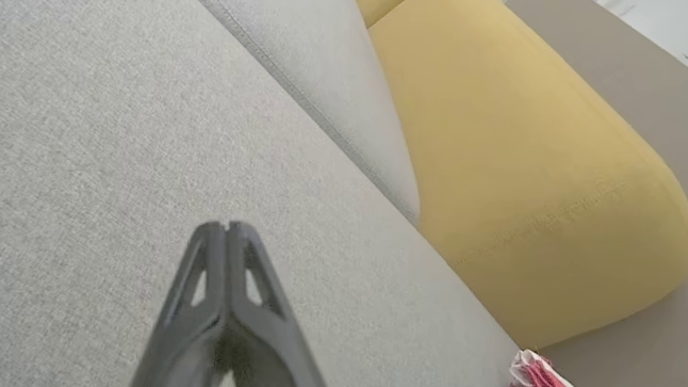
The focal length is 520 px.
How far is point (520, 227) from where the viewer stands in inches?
34.96

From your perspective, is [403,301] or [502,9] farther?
[502,9]

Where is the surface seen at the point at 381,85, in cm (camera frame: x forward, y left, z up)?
(111.0, -7.4, 22.1)

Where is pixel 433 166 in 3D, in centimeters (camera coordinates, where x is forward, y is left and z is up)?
(105.8, -16.3, 5.2)

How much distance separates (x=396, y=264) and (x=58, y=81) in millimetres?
339

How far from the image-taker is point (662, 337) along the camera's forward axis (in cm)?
97.8

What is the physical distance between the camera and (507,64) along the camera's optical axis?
1170mm

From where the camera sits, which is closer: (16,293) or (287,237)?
(16,293)

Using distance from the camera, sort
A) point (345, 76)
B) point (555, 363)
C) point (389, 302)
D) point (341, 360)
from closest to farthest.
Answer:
point (341, 360)
point (389, 302)
point (345, 76)
point (555, 363)

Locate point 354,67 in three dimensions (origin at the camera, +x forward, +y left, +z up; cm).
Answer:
(93.4, -1.6, 22.0)

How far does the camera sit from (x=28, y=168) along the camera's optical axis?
0.197m

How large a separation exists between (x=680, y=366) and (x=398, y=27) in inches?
40.80

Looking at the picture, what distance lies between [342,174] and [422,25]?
3.599 feet

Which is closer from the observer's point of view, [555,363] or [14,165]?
[14,165]

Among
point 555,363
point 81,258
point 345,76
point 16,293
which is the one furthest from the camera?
point 555,363

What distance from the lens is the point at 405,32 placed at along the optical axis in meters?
1.522

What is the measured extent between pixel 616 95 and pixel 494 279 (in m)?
0.732

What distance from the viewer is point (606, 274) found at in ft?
3.000

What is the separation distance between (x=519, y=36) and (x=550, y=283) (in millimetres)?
604

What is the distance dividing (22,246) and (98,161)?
0.063 meters

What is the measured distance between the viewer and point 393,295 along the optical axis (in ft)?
1.476

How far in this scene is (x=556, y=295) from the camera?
94.0 centimetres

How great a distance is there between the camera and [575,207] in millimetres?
865
